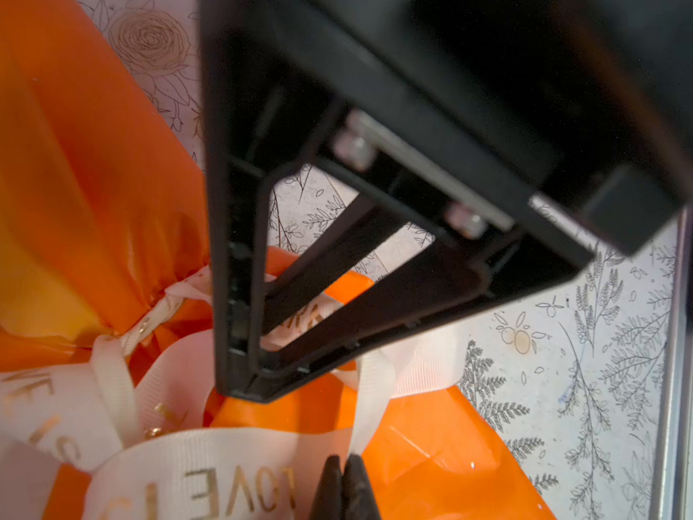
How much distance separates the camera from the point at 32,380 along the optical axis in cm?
8.3

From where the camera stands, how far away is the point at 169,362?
10.4 cm

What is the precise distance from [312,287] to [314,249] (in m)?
0.01

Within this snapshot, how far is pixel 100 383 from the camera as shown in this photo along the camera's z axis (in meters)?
0.08

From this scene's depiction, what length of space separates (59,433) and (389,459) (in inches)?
3.50

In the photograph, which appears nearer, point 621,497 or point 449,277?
point 449,277

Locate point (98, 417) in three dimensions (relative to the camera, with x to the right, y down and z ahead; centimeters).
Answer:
(-5.7, 3.4, 7.9)

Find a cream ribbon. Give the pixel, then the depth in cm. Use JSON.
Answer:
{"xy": [194, 481], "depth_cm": 7.5}

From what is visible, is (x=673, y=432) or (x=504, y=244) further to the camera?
(x=673, y=432)

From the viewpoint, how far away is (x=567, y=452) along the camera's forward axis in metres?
0.20

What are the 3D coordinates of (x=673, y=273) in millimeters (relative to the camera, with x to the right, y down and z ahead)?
(242, 10, 259)

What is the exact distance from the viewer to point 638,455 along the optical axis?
21.1cm

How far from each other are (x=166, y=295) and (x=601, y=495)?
25.1cm

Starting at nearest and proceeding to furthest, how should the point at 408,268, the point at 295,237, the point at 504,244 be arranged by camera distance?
the point at 504,244 → the point at 408,268 → the point at 295,237

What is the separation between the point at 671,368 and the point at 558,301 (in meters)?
0.10

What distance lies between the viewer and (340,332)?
7.7 cm

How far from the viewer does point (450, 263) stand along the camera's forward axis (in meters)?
0.07

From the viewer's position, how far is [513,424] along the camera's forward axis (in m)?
0.19
